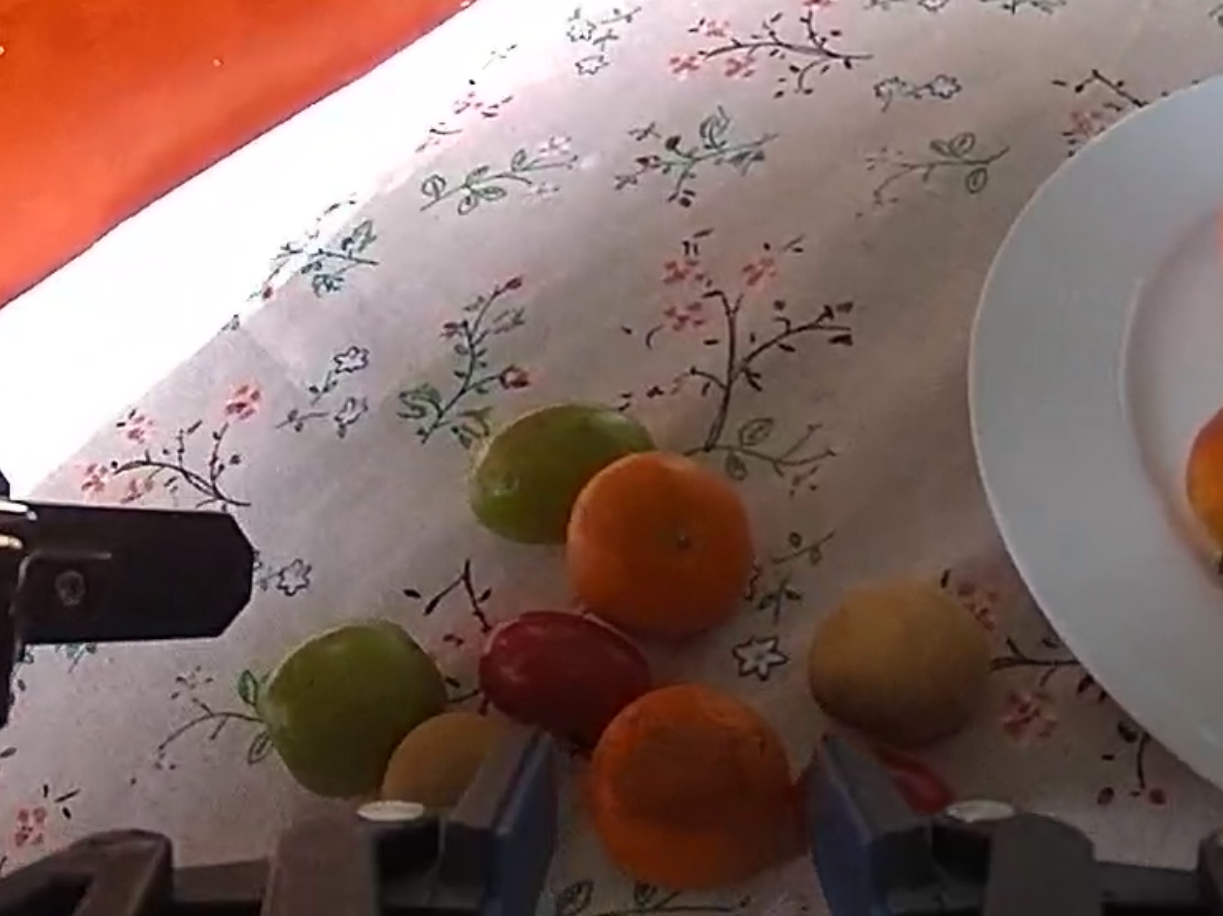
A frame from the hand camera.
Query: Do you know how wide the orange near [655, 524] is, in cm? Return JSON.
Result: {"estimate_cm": 3.2}
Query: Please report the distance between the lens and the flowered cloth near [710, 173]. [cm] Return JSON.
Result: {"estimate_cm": 31.0}
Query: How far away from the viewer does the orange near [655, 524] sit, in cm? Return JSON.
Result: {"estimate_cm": 20.7}
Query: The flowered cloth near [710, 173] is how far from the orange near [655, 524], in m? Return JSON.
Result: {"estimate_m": 0.134}
